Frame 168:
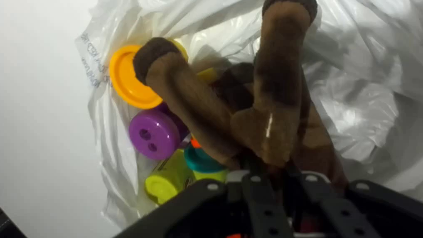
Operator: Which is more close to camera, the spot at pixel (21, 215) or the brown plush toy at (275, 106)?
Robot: the brown plush toy at (275, 106)
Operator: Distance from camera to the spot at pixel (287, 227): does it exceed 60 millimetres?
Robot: yes
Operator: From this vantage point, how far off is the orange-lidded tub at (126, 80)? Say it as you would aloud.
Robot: two hundred forty-three millimetres
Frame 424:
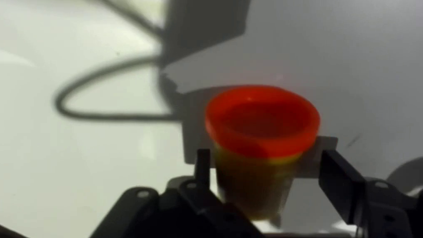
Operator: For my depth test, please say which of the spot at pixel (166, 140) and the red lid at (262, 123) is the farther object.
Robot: the spot at pixel (166, 140)
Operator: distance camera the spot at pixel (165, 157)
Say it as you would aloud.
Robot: one hundred eighty-three millimetres
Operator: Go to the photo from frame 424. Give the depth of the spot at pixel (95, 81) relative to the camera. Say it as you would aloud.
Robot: one hundred sixty-five millimetres
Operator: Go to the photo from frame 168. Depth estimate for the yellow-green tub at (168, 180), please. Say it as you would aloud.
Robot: two hundred sixty-eight millimetres
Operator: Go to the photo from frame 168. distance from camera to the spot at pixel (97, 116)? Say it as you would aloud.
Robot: two hundred fifty-three millimetres
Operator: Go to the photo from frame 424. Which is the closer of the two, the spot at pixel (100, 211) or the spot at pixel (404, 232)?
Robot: the spot at pixel (404, 232)
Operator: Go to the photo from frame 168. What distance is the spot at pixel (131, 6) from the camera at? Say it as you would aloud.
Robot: two hundred twenty-six millimetres
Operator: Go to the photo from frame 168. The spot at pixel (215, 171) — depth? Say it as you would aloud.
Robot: two hundred fifty-eight millimetres
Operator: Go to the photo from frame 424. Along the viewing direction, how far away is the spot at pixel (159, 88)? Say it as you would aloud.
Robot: one hundred sixty-five millimetres
